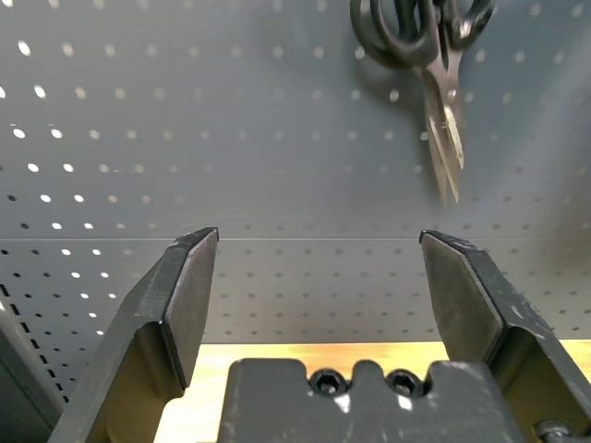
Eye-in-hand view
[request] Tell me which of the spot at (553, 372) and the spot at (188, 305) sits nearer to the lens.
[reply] Should be the spot at (553, 372).
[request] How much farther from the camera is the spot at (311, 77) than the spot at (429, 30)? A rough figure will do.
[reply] About 0.04 m.
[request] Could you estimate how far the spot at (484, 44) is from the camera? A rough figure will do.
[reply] Somewhere near 0.21 m.
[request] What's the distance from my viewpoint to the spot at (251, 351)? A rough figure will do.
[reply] Close to 0.34 m.
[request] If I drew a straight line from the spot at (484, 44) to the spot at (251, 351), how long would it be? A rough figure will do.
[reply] It's about 0.30 m.
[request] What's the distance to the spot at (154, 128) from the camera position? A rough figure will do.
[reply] Looks like 0.23 m.
